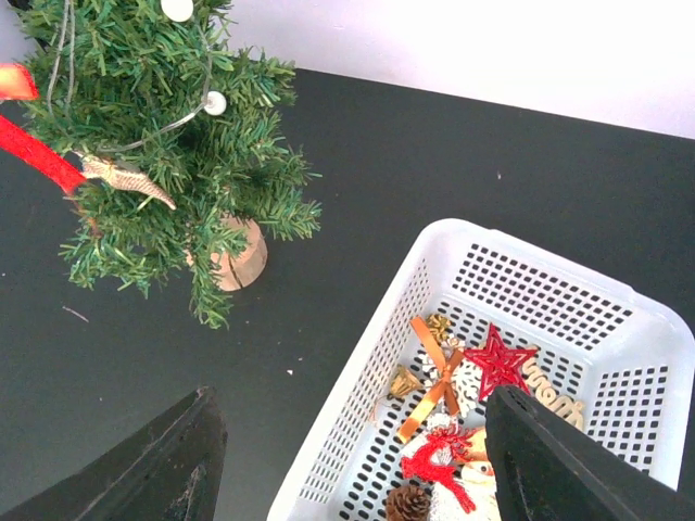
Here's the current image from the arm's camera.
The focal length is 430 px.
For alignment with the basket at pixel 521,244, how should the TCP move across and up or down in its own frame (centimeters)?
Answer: right by 16.8 centimeters, down by 9.6 centimeters
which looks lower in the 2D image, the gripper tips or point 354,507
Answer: point 354,507
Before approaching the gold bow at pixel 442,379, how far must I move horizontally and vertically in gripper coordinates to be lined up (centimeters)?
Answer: right by 9.5 centimeters, down by 22.8 centimeters
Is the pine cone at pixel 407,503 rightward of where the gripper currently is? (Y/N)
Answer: Y
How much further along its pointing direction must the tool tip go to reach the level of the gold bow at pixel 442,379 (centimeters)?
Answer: 27.1 centimeters
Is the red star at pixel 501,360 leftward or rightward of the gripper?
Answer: right
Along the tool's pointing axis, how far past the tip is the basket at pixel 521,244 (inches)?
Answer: 12.5 inches
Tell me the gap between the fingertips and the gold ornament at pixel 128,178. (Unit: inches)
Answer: 9.1 inches
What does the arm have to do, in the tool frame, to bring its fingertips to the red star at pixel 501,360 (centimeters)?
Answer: right by 16.3 centimeters, down by 22.6 centimeters, forward by 29.8 centimeters
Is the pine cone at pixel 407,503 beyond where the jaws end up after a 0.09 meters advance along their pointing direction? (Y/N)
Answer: Y
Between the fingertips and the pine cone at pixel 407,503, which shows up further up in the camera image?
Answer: the fingertips
